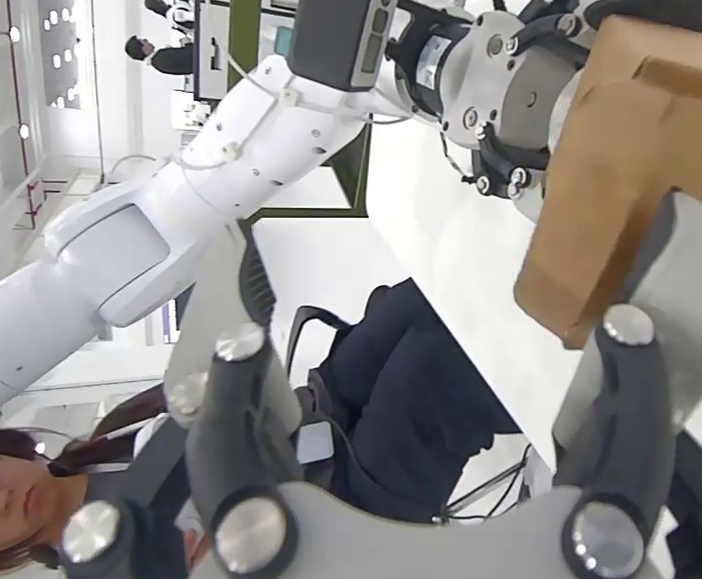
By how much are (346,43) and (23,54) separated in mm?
7483

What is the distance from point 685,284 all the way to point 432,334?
62.8cm

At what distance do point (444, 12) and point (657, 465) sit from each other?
0.777 feet

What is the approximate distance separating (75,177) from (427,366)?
704.6cm

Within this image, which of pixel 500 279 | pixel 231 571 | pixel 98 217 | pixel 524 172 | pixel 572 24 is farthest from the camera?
pixel 98 217

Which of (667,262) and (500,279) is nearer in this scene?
(667,262)

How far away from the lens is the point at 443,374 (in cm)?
67.5

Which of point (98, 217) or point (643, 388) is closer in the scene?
point (643, 388)

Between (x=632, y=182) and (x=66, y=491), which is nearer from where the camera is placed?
(x=632, y=182)

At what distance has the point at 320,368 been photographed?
100.1 centimetres

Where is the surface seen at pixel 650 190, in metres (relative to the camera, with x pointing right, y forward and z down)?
(0.075, 0.105, -0.024)

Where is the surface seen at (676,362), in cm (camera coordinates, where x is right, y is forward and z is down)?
(5.8, 7.8, 1.4)

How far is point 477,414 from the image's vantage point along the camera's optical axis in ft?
2.19

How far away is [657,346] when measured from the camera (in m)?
0.07

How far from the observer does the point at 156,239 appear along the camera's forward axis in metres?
0.44

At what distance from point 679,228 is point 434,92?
177 millimetres

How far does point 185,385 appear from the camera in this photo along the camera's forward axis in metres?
0.10

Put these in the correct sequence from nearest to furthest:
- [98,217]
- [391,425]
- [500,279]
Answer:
[500,279]
[98,217]
[391,425]

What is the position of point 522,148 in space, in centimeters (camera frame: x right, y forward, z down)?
(7.7, 20.3, -6.5)

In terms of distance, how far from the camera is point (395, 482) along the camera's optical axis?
2.569ft

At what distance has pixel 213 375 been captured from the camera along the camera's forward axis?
3.56 inches

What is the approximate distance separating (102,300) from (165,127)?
254.07 inches

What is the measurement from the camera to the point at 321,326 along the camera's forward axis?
1248 mm
